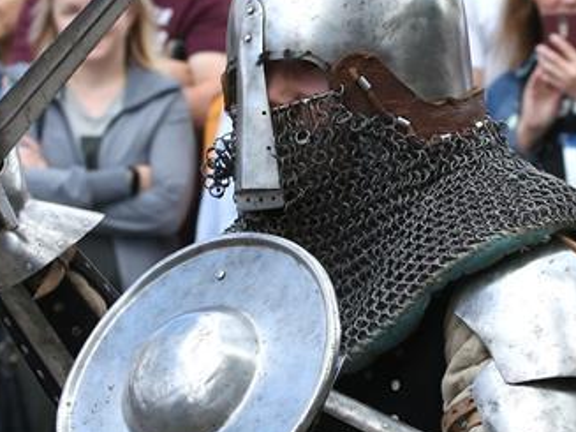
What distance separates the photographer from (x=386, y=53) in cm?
326

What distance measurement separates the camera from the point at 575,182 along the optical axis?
5774 mm

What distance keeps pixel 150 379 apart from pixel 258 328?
145 mm

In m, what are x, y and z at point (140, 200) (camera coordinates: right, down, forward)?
(-0.37, -0.04, 6.25)

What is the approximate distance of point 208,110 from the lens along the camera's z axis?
6.59m

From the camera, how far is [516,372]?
3.00 metres

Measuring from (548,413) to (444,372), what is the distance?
25cm

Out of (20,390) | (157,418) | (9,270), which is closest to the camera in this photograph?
(157,418)

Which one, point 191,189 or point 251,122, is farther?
point 191,189

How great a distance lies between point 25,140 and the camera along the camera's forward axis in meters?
6.31

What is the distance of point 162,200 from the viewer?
626cm

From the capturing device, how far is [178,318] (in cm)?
303

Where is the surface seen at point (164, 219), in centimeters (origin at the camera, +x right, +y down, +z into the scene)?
(-31, 1, 626)

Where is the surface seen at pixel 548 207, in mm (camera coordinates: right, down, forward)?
(333, -11, 3186)

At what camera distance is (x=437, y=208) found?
128 inches

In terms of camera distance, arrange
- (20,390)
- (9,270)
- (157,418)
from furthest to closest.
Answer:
(20,390)
(9,270)
(157,418)

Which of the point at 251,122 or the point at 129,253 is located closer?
the point at 251,122

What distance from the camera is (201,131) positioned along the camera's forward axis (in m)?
6.71

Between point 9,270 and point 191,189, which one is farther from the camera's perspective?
point 191,189

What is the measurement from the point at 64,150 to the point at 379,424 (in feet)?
11.7

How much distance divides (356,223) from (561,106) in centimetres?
265

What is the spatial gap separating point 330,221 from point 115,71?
3.21 m

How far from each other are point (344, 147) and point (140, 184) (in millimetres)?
3057
